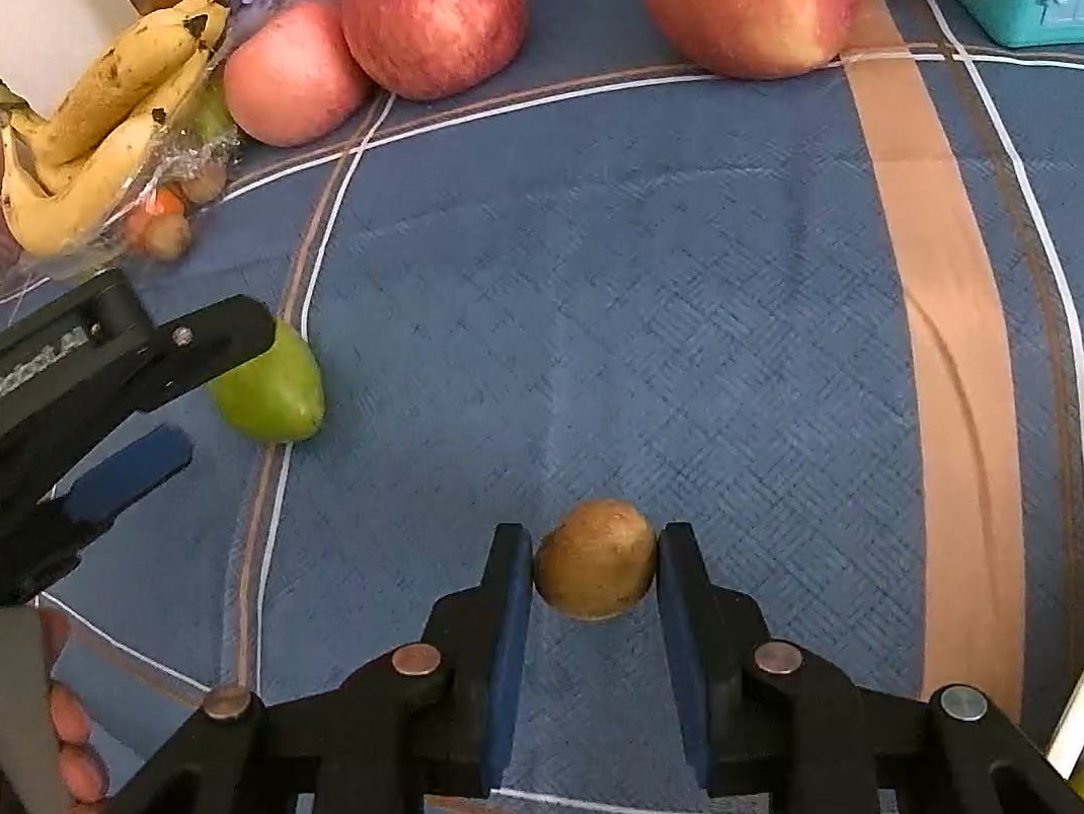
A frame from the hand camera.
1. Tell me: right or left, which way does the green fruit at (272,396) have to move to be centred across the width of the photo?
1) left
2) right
2)
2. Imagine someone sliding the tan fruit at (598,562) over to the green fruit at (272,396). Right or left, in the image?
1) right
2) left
2)
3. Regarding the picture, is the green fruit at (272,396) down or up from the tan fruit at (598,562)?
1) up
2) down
1)
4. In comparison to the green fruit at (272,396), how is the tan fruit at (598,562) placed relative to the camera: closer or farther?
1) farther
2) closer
2)
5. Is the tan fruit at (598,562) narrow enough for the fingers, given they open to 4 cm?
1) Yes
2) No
1)
